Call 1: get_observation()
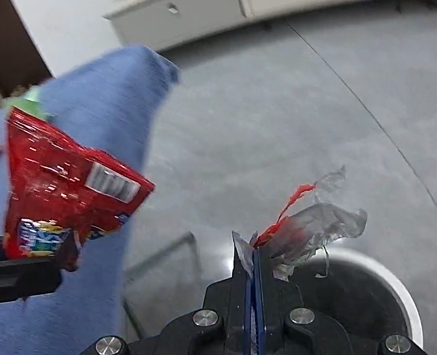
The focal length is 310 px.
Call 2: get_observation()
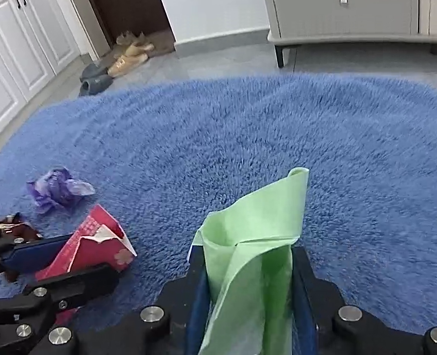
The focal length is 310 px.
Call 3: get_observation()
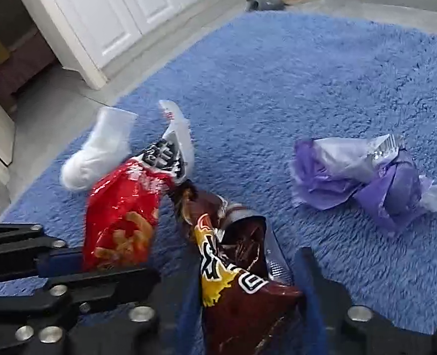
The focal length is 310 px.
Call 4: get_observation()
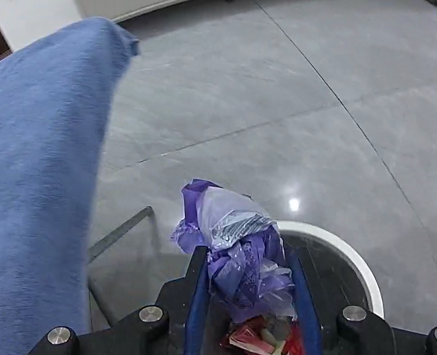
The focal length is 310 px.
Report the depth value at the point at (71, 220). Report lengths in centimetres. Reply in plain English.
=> The z-distance from the camera to the point at (71, 220) is 24.9 cm.
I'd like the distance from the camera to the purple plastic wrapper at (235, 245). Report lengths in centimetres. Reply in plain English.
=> The camera sees the purple plastic wrapper at (235, 245) at a depth of 10.8 cm.
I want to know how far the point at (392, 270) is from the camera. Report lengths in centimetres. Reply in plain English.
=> In this image, the depth of the point at (392, 270) is roughly 55.3 cm.
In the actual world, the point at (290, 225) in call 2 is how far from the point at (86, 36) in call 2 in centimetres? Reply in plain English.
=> The segment joining the point at (290, 225) in call 2 and the point at (86, 36) in call 2 has a length of 266.9 cm.
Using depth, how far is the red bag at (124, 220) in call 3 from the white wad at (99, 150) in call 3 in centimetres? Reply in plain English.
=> From the red bag at (124, 220) in call 3 to the white wad at (99, 150) in call 3 it is 10.5 cm.
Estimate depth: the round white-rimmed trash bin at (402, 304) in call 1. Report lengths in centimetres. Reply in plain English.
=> The range from the camera to the round white-rimmed trash bin at (402, 304) in call 1 is 28.3 cm.
